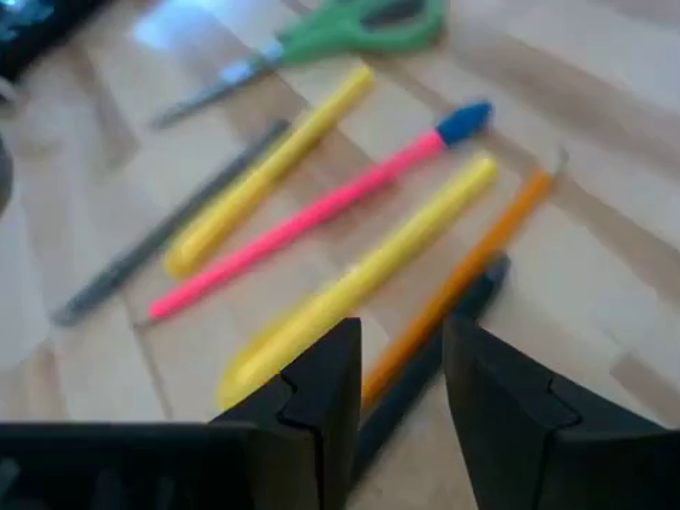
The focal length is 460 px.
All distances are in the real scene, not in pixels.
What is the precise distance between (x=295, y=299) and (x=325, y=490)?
12.7 centimetres

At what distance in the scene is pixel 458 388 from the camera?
0.299 feet

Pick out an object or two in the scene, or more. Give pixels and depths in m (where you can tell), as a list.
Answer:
- dark pen (438, 353)
- pink pen (318, 213): 0.197 m
- orange pencil (455, 284): 0.160 m

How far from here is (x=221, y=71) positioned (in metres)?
0.29

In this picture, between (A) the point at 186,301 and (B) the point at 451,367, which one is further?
(A) the point at 186,301

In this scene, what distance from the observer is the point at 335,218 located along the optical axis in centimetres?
19.8

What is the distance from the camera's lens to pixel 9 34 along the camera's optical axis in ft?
1.28

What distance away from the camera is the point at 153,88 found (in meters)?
0.31

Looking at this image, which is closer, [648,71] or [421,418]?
[421,418]

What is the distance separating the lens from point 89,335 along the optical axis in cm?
22.5

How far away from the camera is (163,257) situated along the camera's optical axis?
0.23m

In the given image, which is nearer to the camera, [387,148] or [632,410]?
[632,410]

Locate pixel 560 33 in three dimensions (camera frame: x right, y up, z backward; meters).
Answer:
(0.098, 0.098, -0.198)

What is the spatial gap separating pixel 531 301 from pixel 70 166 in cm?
29.7

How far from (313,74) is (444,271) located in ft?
0.48

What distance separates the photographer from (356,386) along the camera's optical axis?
0.09 metres

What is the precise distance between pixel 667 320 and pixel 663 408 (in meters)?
0.03

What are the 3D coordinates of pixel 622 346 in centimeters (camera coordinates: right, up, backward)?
(8.5, -2.7, -13.2)
